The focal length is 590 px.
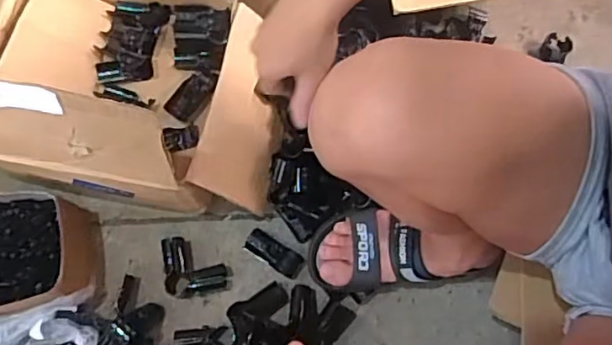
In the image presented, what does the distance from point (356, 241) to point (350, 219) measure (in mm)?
32

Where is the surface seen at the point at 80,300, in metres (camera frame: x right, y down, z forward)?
(-0.299, 0.170, 0.780)

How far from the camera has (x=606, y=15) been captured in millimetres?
959

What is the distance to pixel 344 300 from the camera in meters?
0.806

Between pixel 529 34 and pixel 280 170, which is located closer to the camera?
pixel 280 170

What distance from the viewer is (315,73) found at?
594mm

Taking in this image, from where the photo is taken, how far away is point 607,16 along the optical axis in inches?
37.73

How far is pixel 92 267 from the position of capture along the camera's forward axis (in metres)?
0.804

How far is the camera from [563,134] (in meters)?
0.499

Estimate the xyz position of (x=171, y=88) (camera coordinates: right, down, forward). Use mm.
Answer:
(-189, -117, 826)

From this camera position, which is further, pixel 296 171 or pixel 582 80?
pixel 296 171

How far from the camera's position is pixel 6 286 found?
0.796 metres

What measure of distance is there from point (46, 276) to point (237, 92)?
0.364 m

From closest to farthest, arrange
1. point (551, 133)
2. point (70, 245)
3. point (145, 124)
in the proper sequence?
point (551, 133), point (145, 124), point (70, 245)

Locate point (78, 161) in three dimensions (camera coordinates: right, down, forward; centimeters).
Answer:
(-27.8, -1.3, 72.2)

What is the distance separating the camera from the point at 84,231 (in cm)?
79.7

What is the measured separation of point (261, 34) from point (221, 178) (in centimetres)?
22.5

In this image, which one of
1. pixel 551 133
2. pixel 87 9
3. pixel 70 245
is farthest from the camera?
pixel 87 9

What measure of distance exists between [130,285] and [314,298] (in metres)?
0.251

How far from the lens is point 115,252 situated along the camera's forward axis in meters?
0.841

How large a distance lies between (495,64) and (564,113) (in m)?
0.076

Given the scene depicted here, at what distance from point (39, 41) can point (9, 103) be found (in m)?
0.191
